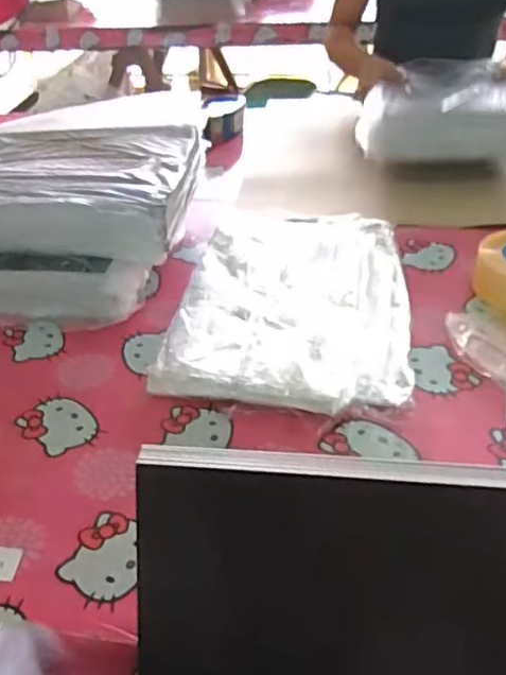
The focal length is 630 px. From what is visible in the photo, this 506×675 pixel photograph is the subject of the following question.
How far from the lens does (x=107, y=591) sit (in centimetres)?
51.2

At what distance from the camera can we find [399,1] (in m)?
1.399

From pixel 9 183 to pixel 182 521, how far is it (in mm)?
589

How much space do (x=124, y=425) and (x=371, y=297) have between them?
0.335 metres

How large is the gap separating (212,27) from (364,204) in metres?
1.363

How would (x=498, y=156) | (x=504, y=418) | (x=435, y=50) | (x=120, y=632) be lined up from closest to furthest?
1. (x=120, y=632)
2. (x=504, y=418)
3. (x=498, y=156)
4. (x=435, y=50)

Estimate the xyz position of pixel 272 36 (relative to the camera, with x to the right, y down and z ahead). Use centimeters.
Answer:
(5.6, -101.0, 212.3)

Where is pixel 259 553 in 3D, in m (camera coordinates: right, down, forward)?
(0.002, 0.144, 0.431)

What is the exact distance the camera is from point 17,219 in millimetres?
755

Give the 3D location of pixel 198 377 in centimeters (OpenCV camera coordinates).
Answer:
(-6.1, 4.2, 67.9)

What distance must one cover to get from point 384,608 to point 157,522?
15.7 centimetres

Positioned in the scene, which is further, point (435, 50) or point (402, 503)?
point (435, 50)

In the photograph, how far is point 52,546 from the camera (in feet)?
1.777

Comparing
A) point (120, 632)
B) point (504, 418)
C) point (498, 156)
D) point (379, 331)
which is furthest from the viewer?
point (498, 156)

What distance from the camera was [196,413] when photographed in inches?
26.45

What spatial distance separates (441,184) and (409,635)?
853 mm

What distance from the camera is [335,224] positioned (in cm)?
87.4

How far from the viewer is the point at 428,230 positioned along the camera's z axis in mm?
979

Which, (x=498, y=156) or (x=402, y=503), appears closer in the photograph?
(x=402, y=503)

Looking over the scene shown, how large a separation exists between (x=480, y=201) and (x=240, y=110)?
50.9 cm

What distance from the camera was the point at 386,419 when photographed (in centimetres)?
66.1

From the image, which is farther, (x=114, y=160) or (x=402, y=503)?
(x=114, y=160)

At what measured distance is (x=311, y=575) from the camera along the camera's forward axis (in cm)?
43.0
